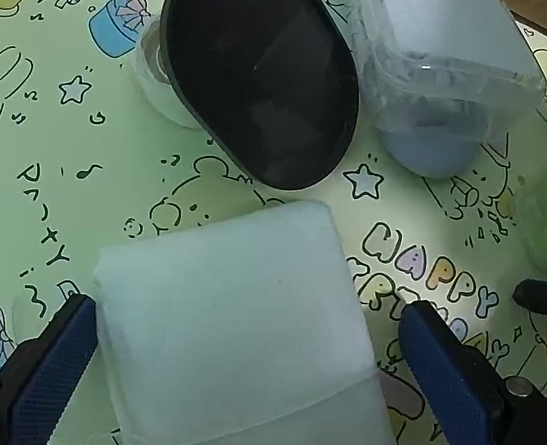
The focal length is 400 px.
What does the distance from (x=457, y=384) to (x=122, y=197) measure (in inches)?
4.20

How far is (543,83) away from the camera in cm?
9.5

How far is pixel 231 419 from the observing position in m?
0.096

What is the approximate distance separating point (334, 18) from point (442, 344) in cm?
12.6

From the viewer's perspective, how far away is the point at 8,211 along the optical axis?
0.109 m

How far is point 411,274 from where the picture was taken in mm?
120

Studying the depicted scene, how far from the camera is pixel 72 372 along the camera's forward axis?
0.089m

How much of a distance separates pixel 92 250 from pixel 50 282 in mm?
18

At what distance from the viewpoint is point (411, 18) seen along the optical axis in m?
0.098

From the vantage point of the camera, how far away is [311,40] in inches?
4.06

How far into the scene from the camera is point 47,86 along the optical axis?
11.9 cm

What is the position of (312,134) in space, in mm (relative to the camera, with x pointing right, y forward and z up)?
(11, 108, 24)

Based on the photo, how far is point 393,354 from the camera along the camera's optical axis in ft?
0.377

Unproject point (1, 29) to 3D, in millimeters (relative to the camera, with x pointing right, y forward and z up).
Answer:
(-113, 121, 77)

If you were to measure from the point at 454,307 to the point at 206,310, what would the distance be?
79mm

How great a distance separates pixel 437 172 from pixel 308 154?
0.048 meters

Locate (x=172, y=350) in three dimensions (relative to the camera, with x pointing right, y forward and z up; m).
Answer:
(-0.026, 0.100, -0.035)

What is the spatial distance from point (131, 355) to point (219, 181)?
2.30 inches
